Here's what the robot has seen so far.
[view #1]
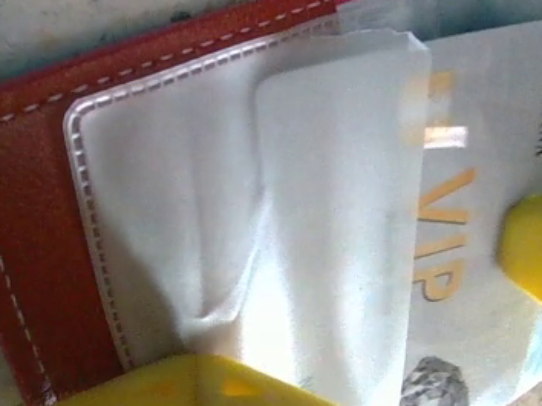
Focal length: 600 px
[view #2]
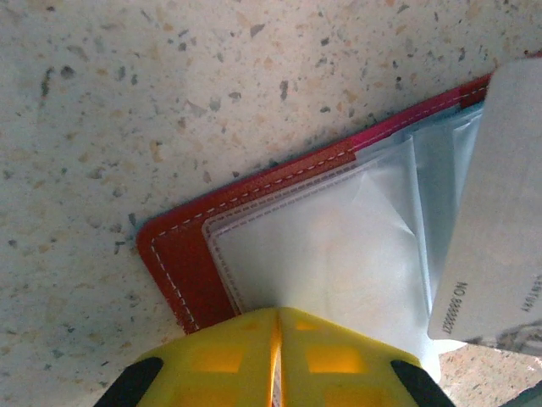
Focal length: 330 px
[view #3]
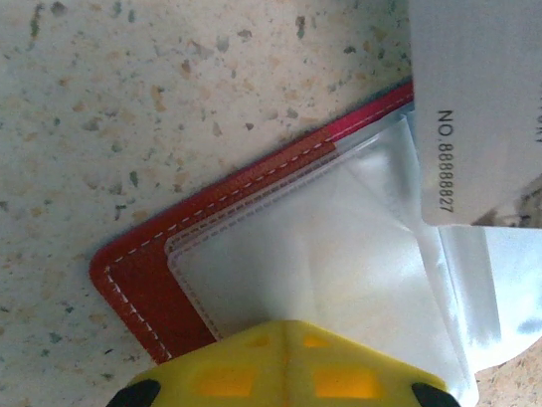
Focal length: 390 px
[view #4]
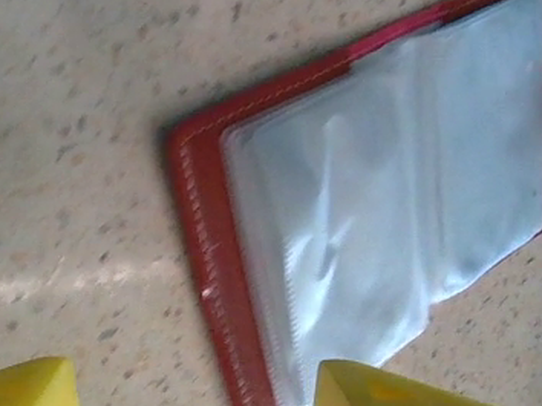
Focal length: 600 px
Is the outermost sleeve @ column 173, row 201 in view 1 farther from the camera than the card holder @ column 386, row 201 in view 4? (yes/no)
no
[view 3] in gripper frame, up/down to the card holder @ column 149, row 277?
2.0 centimeters up
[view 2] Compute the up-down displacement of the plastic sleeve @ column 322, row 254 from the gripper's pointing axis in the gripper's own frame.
1.8 centimeters up
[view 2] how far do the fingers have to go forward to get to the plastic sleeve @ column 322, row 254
0.9 centimeters
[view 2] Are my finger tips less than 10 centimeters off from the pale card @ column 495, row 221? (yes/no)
yes
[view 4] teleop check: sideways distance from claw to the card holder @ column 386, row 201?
5.5 centimeters right
